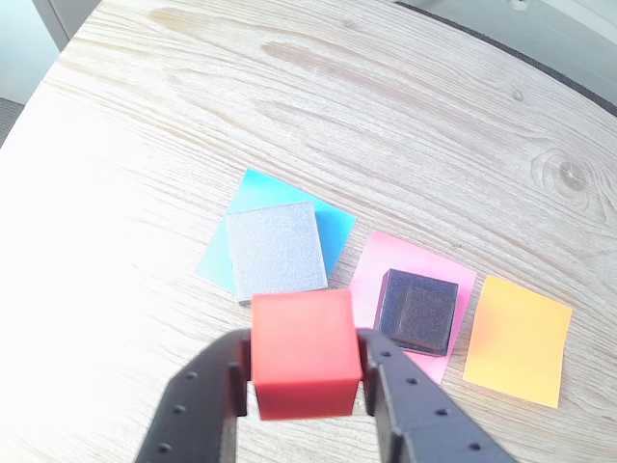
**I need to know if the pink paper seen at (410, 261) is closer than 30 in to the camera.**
yes

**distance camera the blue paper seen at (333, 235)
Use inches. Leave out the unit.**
15.4

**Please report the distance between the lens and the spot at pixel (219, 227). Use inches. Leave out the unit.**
15.1

